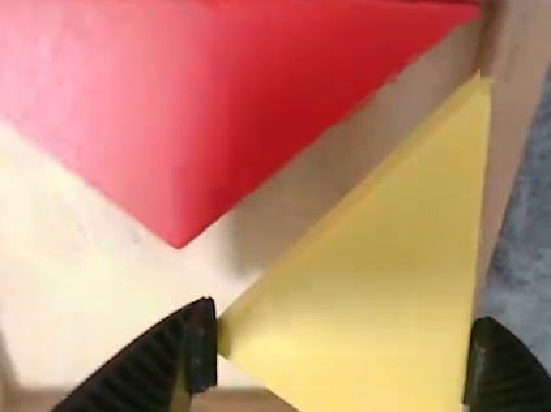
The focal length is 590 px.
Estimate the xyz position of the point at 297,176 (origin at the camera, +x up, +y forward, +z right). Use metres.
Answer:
(0.006, 0.120, 0.004)

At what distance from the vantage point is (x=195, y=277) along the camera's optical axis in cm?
13.3

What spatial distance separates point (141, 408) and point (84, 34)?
0.200 ft

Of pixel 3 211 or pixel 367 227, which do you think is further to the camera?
pixel 3 211

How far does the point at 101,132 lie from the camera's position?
4.18 inches

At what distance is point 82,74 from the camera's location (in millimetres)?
101

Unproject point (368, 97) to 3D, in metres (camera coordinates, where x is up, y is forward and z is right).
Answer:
(0.020, 0.111, 0.017)

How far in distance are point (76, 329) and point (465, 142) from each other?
0.327 ft

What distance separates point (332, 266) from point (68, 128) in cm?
5.3

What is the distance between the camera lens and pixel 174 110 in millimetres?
103

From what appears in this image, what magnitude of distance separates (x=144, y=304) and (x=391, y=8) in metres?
0.09

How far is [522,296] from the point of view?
13.8 centimetres

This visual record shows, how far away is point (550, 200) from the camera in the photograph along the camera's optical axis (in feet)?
0.41

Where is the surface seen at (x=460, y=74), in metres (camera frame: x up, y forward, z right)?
(0.024, 0.108, 0.034)

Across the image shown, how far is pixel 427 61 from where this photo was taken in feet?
0.35

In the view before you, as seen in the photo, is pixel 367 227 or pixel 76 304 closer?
pixel 367 227

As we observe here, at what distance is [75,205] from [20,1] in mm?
43

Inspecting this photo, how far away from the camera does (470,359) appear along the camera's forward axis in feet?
0.37

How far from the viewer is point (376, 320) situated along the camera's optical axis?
0.11 meters

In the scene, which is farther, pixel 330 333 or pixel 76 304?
pixel 76 304
